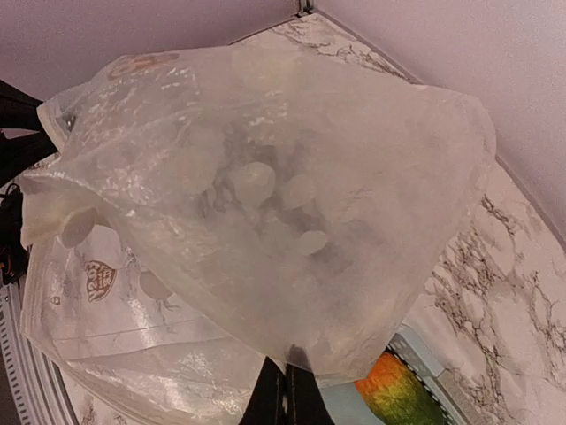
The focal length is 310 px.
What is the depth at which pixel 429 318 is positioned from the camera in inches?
11.83

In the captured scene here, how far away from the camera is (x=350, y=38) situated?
1.709ft

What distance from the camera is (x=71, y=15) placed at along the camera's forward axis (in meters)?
0.390

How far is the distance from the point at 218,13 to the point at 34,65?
39.8 centimetres

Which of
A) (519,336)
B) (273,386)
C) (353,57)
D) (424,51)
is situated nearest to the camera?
(273,386)

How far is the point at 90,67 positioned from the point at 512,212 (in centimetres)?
77.6

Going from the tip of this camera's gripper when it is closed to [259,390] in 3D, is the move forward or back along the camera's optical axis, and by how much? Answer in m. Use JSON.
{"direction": "back", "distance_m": 0.023}

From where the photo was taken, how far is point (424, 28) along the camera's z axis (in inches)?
15.44

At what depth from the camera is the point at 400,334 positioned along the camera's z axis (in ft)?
0.740

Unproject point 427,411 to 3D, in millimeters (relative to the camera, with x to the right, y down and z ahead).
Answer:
(138, 183, 212)

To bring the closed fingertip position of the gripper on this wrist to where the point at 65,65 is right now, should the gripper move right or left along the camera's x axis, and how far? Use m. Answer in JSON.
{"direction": "left", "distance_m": 0.414}

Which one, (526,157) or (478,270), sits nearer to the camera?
(478,270)

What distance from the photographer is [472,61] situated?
1.134 feet

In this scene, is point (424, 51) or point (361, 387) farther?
point (424, 51)

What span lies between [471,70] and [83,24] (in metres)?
0.668

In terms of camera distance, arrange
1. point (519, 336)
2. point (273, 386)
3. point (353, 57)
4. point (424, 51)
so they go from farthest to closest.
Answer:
point (353, 57)
point (424, 51)
point (519, 336)
point (273, 386)

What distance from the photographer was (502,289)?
297 mm

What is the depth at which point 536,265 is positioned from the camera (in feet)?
0.985

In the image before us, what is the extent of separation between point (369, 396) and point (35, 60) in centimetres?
73.1

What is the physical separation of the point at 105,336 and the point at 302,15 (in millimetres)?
714

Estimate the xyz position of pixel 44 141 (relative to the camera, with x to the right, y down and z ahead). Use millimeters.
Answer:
(-134, -40, 138)

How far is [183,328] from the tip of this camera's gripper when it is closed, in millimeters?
155

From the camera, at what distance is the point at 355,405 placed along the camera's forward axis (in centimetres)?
26.8

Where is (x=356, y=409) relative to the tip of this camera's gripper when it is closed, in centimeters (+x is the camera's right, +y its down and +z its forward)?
(8.4, 15.7, 17.3)

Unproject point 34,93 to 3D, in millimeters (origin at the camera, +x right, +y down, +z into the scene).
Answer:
(-486, -235, 450)

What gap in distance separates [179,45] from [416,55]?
0.476 m

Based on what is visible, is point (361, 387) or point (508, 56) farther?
point (508, 56)
